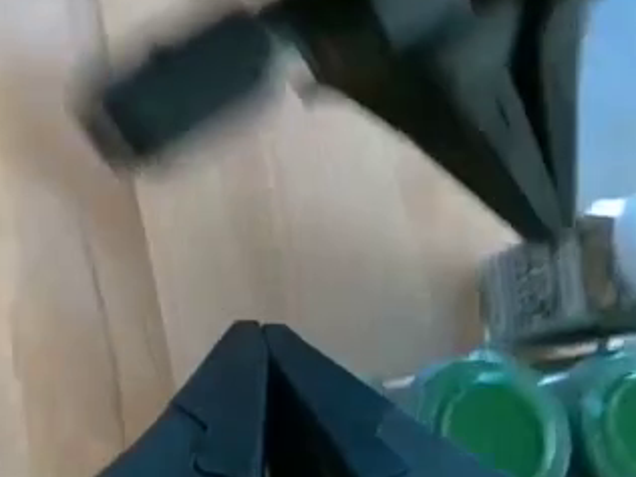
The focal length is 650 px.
Quick one: pixel column 538, row 162 or pixel column 610, row 85, which is farther out from the camera? -> pixel column 610, row 85
What's the distance to pixel column 23, row 196 from the camera position? -> 31.9 cm
For this image, determine the depth of pixel column 9, row 413. -> 28.8 cm
